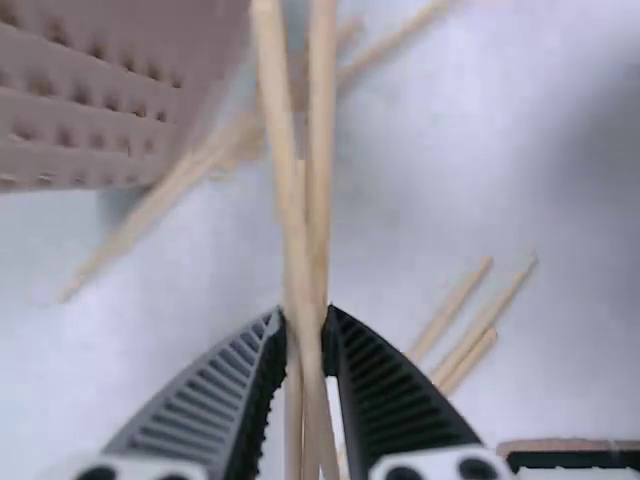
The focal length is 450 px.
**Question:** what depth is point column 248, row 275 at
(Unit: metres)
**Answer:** 0.242 m

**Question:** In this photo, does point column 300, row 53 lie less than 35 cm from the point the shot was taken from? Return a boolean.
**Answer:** true

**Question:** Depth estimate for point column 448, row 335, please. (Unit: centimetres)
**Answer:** 22.0 cm

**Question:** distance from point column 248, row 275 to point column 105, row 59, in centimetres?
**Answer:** 12.1 cm

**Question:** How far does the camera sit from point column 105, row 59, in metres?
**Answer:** 0.164 m

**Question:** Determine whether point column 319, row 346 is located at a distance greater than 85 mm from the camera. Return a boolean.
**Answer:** true

